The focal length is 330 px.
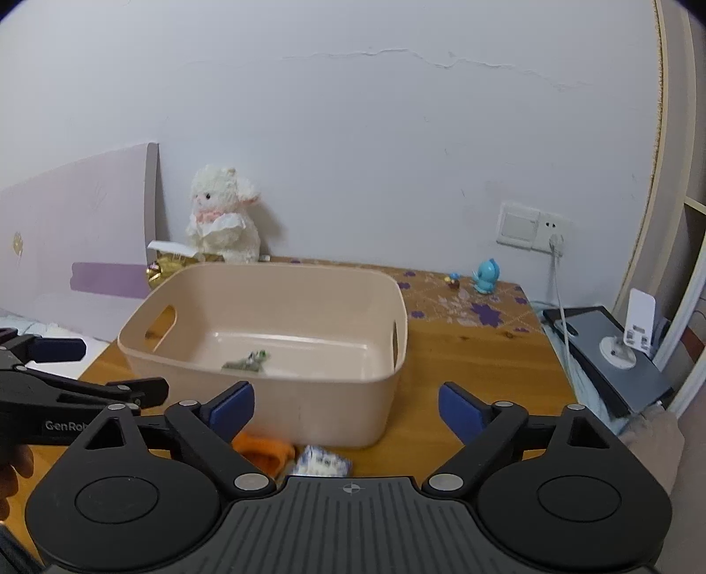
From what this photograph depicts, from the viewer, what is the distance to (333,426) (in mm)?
296

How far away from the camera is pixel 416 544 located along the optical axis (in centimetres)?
4.2

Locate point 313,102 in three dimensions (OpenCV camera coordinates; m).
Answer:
(-0.078, -0.415, 0.560)

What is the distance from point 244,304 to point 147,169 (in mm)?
486

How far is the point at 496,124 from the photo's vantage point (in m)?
0.535

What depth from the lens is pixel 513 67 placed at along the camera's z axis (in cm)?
46.0

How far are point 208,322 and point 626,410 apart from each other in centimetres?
73.6

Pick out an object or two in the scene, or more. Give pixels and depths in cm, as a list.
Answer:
- beige plastic bin (283, 292): 45.2 cm
- white-blue packet (322, 462): 29.6 cm

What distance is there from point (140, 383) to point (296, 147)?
1.936ft

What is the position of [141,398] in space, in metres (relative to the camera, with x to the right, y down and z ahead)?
(-0.127, 0.053, 0.164)

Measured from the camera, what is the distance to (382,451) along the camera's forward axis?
0.337 meters

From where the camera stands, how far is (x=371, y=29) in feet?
1.519

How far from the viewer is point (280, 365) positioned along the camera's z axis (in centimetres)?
43.9

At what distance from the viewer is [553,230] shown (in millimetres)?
625

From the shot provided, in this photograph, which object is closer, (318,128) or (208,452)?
(208,452)

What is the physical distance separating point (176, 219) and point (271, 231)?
0.875ft

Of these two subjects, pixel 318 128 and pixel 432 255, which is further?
pixel 432 255
